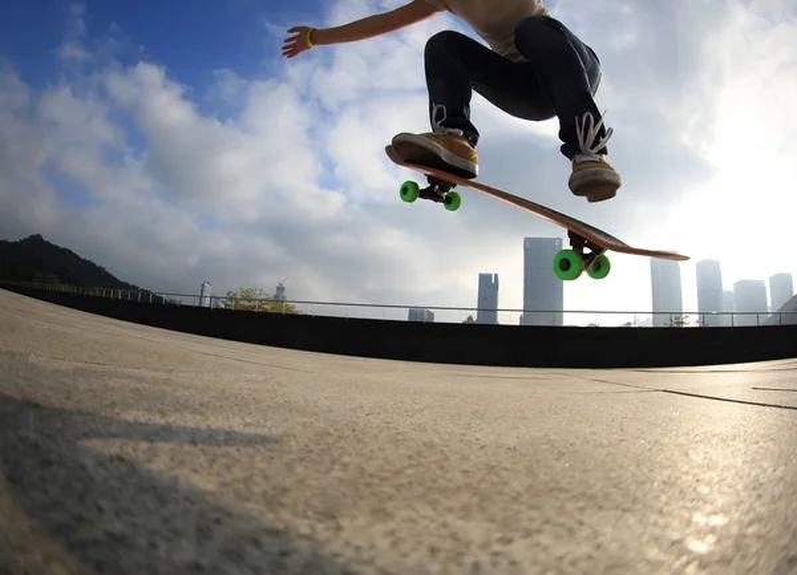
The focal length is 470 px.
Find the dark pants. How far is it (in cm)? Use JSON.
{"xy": [516, 81], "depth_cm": 118.0}
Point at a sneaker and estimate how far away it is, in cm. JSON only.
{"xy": [593, 165], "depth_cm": 99.5}
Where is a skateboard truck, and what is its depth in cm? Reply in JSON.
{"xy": [433, 193], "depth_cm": 131.5}
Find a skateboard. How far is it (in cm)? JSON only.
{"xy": [577, 230], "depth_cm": 116.1}
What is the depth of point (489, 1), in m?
1.057
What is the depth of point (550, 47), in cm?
97.0
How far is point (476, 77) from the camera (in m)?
1.179
